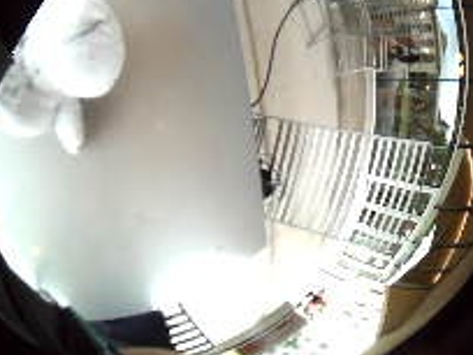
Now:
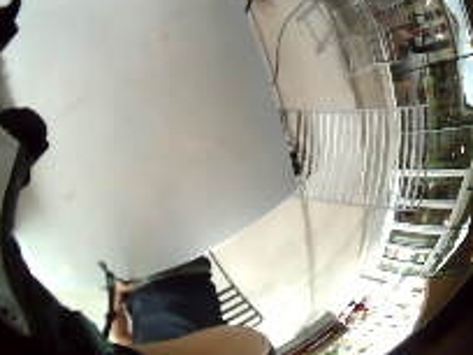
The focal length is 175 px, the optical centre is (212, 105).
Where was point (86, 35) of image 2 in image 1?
out of view
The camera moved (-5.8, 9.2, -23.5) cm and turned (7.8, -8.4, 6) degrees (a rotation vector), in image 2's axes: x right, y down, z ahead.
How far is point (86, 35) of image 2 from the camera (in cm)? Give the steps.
Match in image 1: out of view, so can't triangulate
Depth by eye: about 27.2 cm
